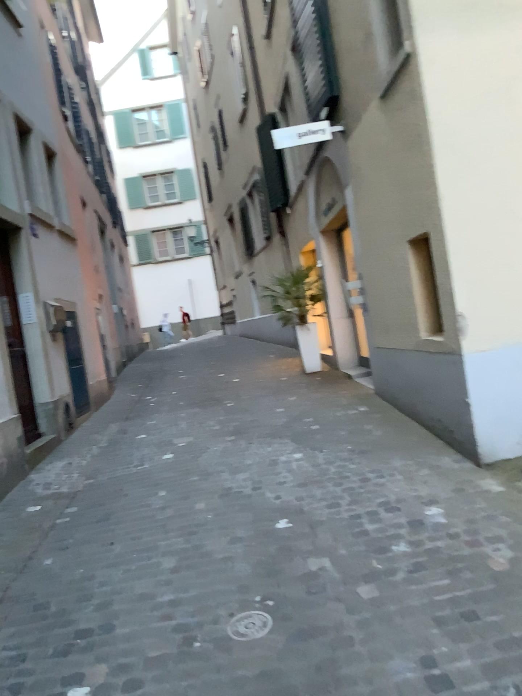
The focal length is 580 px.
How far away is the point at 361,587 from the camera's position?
249 cm

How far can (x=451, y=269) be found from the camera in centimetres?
363

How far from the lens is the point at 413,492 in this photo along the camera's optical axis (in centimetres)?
338

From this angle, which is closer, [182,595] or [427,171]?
[182,595]

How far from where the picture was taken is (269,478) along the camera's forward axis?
4.01 metres

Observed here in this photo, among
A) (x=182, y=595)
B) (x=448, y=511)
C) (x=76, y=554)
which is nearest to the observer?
(x=182, y=595)

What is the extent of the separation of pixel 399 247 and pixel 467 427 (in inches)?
57.2

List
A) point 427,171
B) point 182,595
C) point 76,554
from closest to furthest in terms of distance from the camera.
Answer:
point 182,595
point 76,554
point 427,171

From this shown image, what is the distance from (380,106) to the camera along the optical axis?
4277mm

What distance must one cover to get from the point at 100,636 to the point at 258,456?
2252mm

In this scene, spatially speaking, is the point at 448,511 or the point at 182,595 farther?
the point at 448,511

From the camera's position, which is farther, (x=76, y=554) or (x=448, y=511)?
(x=76, y=554)

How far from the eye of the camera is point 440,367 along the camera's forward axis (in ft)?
12.9

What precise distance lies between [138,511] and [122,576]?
0.89 m

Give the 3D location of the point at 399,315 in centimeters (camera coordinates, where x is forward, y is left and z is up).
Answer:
(464, -113, 20)

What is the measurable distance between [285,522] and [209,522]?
0.48m

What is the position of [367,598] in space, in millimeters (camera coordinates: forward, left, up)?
(2404, -448, -1076)

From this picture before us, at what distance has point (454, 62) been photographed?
363 cm

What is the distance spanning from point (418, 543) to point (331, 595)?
564 mm

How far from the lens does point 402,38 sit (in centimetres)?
380

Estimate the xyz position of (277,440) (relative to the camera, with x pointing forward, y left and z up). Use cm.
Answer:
(492, -15, -85)

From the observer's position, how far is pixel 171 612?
2521mm

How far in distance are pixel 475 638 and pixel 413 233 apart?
2710 mm
